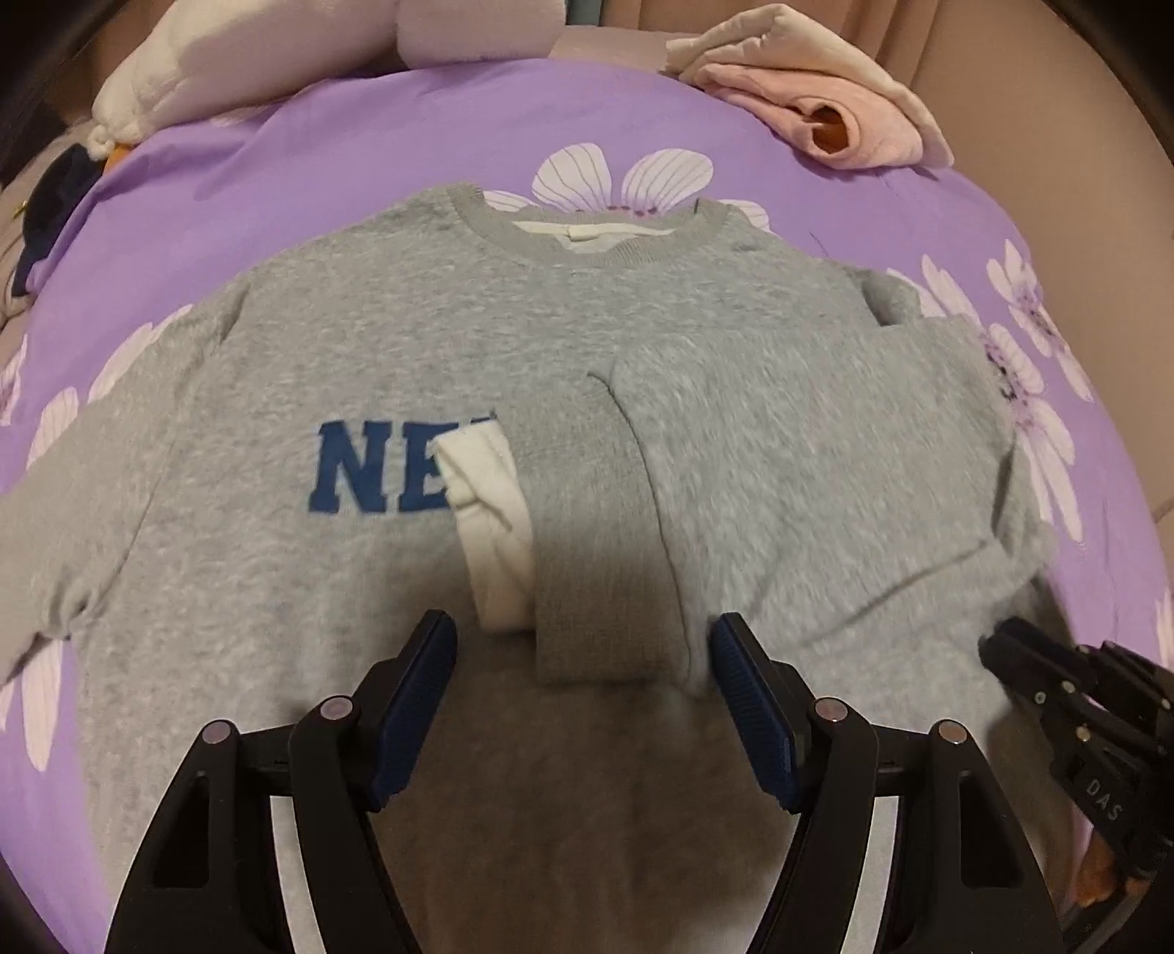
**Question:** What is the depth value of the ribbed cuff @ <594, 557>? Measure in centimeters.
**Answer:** 11.7 cm

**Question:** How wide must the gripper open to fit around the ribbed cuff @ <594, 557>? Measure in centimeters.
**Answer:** 3.5 cm

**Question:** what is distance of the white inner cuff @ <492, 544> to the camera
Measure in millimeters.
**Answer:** 120 mm

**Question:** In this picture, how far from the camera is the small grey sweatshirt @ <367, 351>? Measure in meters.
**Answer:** 0.157 m

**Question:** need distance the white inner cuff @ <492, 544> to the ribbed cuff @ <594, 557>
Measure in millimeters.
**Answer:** 28 mm

